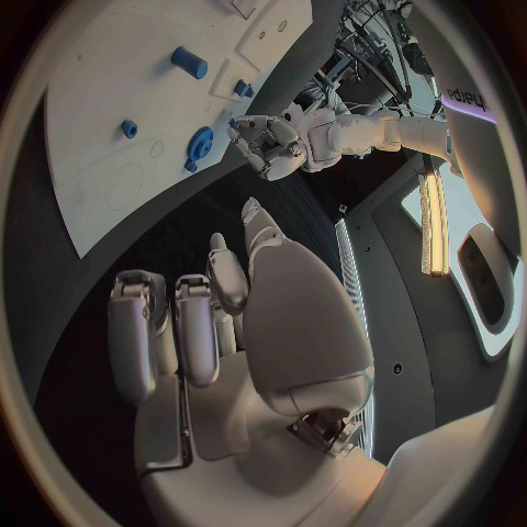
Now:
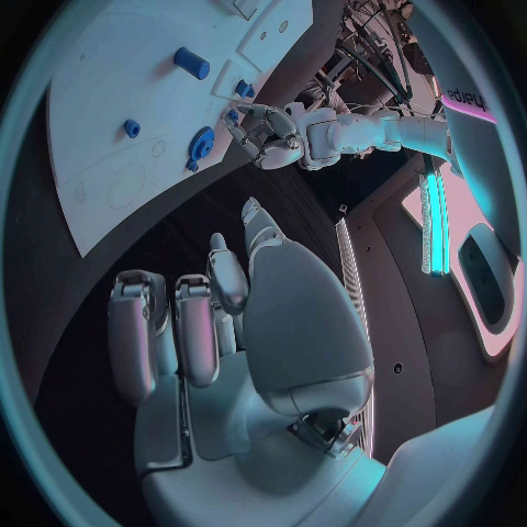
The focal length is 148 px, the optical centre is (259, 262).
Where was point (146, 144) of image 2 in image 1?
[144, 144]
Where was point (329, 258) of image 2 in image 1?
[329, 259]
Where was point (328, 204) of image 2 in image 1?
[328, 204]
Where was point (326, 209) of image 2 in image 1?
[325, 209]
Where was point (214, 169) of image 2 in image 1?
[213, 169]
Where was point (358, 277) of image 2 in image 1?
[358, 279]
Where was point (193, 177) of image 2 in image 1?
[192, 177]
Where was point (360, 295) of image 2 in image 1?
[360, 298]
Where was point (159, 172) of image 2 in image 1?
[158, 173]
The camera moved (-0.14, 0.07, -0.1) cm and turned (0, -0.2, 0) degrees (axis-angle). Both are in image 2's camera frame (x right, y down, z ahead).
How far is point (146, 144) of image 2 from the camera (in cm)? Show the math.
Same point in image 1: (144, 144)
Lens distortion: too large to triangulate
Depth ≈ 13.4 cm
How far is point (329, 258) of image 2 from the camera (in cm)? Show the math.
Same point in image 1: (329, 259)
Lens distortion: small
Corrected for the turn = (329, 259) rotated by (0, 0.2, 0) degrees = (330, 259)
Parallax in x = 330 − 329 = 1 px, too small to triangulate
Depth ≈ 191.4 cm
